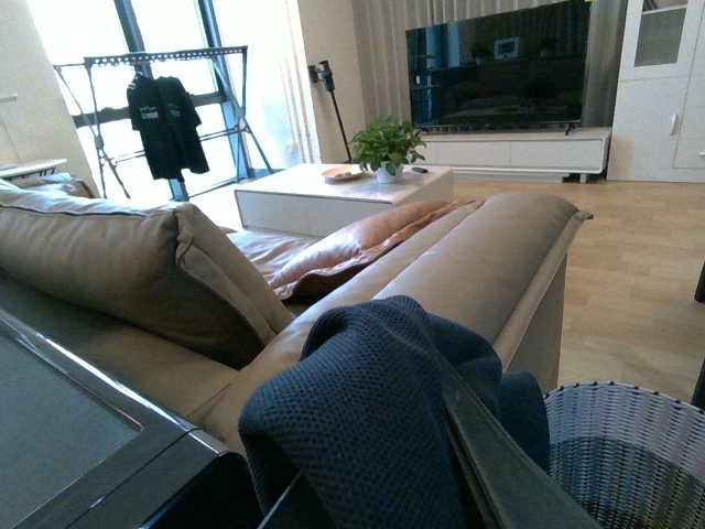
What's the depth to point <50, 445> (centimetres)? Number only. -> 24.1
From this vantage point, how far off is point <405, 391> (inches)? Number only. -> 2.6
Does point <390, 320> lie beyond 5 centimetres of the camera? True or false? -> true
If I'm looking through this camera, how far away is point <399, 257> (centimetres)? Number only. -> 79.3
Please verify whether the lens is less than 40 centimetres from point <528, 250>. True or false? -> false
